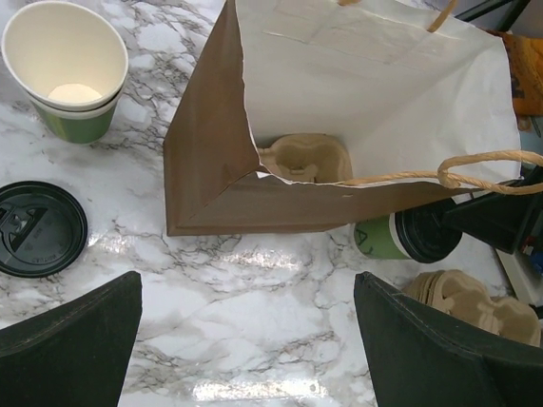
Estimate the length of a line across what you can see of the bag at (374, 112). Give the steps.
Real span ≈ 27.6 cm
Edge pixels: (174, 118), (511, 109)
Span in pixels = √((511 − 174)² + (118 − 109)²) = 337 px
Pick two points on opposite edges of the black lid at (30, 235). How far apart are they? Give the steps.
Real span ≈ 9.0 cm
Edge pixels: (30, 182), (30, 277)
Span in pixels = 277 − 182 = 95 px
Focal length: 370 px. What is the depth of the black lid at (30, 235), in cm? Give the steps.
Depth = focal length × real span ÷ span in pixels = 370 × 9.0 ÷ 95 = 35.1 cm
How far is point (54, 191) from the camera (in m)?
0.365
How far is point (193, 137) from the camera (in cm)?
28.9
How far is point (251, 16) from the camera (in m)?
0.238
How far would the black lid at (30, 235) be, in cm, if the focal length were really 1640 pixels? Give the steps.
Depth = focal length × real span ÷ span in pixels = 1640 × 9.0 ÷ 95 = 155.4 cm
